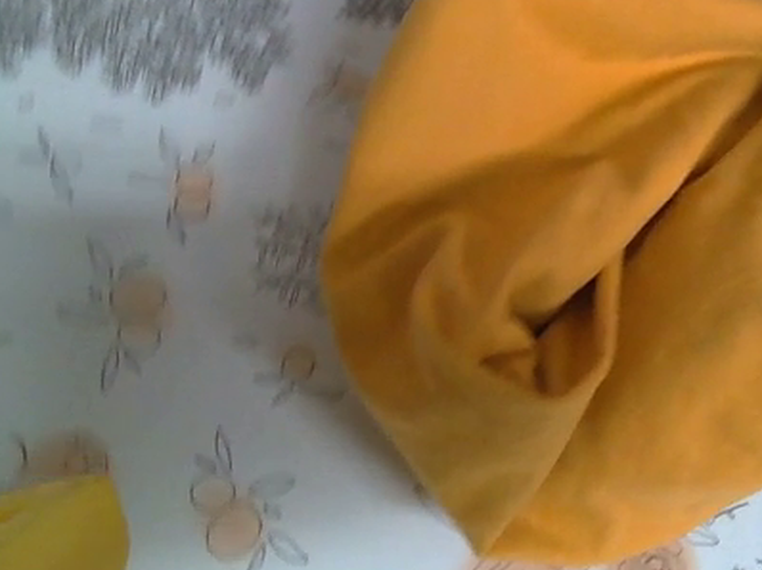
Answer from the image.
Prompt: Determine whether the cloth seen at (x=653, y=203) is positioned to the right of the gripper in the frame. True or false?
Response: True

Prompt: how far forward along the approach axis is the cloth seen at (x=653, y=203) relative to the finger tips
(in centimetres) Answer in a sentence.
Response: Ignoring sideways offset, the cloth seen at (x=653, y=203) is ahead of the fingertips along the gripper's pointing direction by 10.5 cm.

